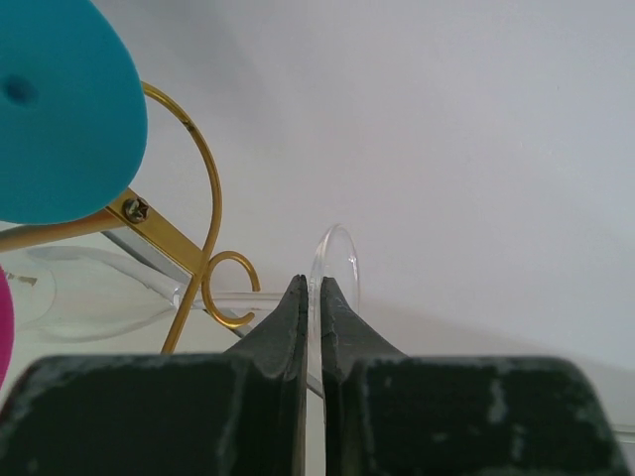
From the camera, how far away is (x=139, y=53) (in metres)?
0.30

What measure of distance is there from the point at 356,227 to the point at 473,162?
14.3cm

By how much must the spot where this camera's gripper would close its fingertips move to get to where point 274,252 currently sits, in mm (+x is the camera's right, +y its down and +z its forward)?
(-56, -1, 343)

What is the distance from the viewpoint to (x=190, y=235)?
0.50 m

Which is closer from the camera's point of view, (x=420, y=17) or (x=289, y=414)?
(x=289, y=414)

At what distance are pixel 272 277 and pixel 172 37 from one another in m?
0.33

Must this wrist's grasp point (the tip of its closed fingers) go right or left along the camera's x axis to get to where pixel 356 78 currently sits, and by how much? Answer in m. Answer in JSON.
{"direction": "right", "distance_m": 0.030}

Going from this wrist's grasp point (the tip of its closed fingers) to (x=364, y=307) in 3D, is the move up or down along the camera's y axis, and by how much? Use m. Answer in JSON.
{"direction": "down", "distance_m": 0.082}

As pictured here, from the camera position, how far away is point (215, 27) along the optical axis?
0.28 m

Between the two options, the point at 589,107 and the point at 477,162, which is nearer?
the point at 589,107

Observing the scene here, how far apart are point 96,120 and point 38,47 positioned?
2.2 centimetres

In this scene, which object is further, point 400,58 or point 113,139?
point 400,58

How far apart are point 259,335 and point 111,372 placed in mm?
58

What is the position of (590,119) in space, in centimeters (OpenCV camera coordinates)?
(19.9, -8.8, 28.0)

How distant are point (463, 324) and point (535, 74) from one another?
1.241 ft

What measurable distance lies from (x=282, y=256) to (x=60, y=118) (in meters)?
0.39

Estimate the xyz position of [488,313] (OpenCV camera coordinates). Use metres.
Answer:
(0.227, 0.101, 0.518)

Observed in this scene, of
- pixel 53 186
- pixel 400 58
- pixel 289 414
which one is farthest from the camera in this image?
pixel 400 58

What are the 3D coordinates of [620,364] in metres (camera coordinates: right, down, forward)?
(0.445, 0.186, 0.565)

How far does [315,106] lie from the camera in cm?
31.5

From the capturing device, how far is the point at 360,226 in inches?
16.66

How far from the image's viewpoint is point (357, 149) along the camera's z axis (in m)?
0.34

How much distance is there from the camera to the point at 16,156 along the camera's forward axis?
98mm

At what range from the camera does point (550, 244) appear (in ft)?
1.28

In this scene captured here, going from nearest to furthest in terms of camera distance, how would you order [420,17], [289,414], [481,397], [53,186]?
[481,397] < [289,414] < [53,186] < [420,17]

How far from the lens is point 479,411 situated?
0.103 ft

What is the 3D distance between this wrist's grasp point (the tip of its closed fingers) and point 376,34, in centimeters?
19.8
